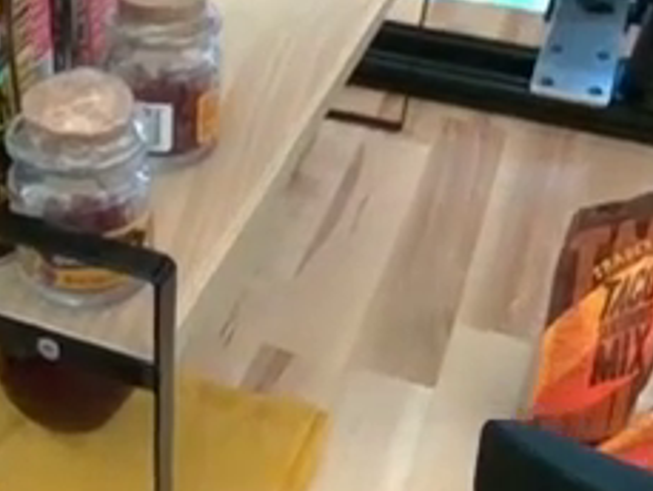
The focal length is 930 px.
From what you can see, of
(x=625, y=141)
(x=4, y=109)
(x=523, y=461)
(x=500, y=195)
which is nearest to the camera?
(x=523, y=461)

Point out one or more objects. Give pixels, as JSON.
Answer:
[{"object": "dark round fruit", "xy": [67, 375]}]

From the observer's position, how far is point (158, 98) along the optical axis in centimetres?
30.9

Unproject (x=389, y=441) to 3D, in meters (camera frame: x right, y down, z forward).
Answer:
(0.027, 0.091, 0.435)

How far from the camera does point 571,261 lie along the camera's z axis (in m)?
0.41

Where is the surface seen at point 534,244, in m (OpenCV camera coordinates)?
(0.116, 0.001, 0.570)

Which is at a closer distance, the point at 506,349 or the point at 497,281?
the point at 506,349

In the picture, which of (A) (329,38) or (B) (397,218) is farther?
(B) (397,218)

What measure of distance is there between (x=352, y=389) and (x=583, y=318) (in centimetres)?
10.9

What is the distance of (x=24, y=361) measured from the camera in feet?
1.21

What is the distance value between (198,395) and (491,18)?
0.48 m

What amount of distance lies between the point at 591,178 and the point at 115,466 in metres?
0.38

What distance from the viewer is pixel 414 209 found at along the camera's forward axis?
23.10 inches

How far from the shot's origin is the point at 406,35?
725mm

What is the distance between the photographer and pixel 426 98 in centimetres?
69.4

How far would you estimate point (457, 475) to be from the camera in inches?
16.69

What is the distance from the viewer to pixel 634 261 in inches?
16.35

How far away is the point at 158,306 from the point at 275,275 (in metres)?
0.28
